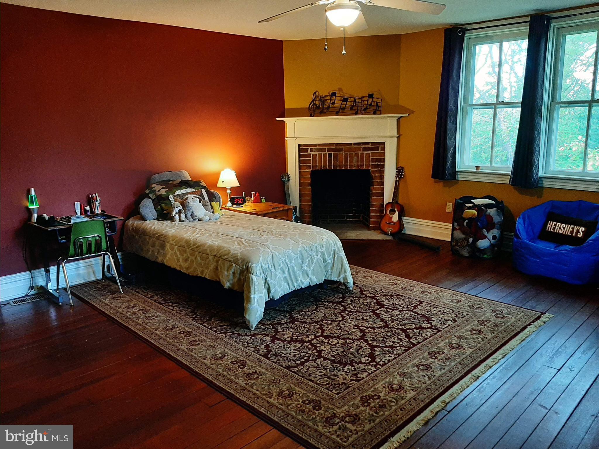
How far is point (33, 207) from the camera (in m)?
3.914
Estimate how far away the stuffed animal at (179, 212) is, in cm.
440.3
